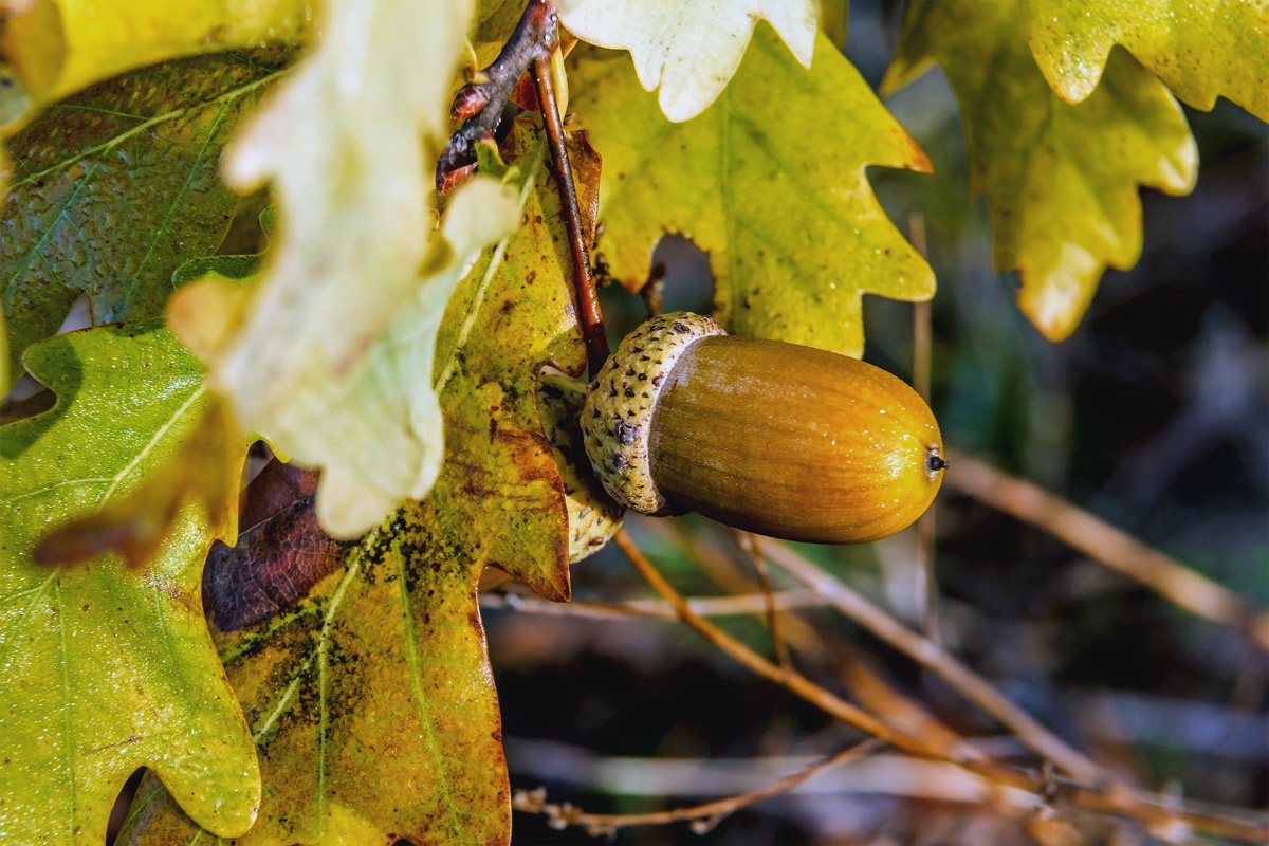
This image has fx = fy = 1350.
Of the spot at (178, 112) and the spot at (938, 10), which one is farther from the camera?
spot at (938, 10)

Is the green oak leaf at (757, 189) nearer the camera than the spot at (19, 683) is? Return a boolean.
False

Length of the straight line joining the green oak leaf at (757, 189) and the acorn cap at (637, 405)? I need it in millimetres. Digits only.
27

I want to know how far the acorn cap at (637, 405) is from the camera. I need it in millimetres. Digits only.
110

From the camera, how far is the spot at (117, 719)? I need it in millimetres. Digits only.
105

